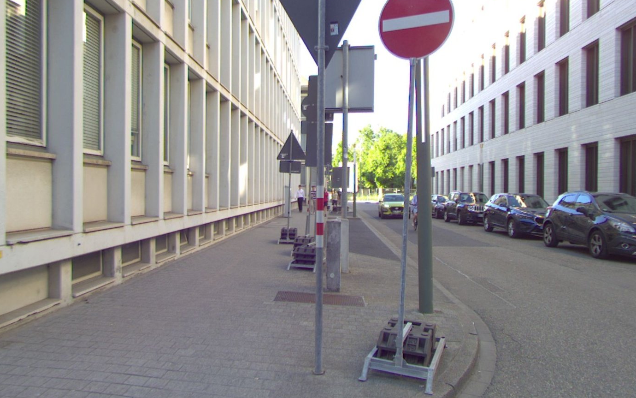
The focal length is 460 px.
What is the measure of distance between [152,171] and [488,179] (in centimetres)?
2924

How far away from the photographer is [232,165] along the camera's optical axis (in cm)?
1425

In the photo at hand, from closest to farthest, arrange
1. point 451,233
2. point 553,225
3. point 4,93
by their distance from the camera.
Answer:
point 4,93, point 553,225, point 451,233

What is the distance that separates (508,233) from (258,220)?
976 cm

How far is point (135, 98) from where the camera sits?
7552mm

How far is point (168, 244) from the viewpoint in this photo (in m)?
9.04

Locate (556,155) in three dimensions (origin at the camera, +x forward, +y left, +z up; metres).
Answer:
(23.09, -11.61, 2.06)

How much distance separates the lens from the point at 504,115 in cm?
3010

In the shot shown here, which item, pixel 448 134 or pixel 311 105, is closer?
pixel 311 105

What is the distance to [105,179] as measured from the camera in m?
6.39

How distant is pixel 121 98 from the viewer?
6.47 m

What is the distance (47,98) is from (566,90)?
931 inches

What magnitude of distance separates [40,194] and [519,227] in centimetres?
1537

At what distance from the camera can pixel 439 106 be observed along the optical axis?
1938 inches

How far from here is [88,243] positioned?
550 cm

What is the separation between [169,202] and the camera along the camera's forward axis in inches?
350

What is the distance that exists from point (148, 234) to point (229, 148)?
715 centimetres

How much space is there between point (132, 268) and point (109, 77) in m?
2.81

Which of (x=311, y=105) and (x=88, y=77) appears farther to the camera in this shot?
(x=311, y=105)

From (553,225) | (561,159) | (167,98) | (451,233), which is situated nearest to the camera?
(167,98)

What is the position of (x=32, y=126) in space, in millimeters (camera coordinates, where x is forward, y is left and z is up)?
(4954, 3213, 788)

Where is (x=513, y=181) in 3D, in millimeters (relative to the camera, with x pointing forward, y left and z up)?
(28598, -11821, 1007)

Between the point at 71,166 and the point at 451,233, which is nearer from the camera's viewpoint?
the point at 71,166
